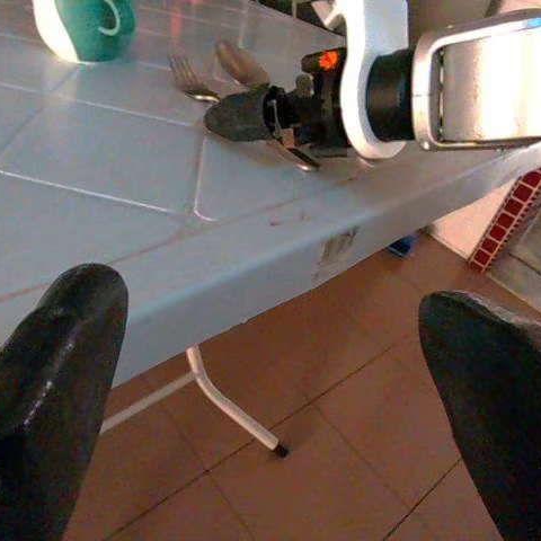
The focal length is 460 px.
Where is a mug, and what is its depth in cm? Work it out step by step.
Location: (87, 24)
Edge pixels: (38, 32), (133, 32)
Span in the image = 133 - 38 = 95 px
Real span ≈ 7.5 cm
Depth = focal length * real span / span in the image = 460 * 7.5 / 95 = 36.3 cm
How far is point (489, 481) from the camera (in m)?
0.07
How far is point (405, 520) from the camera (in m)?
0.83
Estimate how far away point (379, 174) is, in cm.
28.0
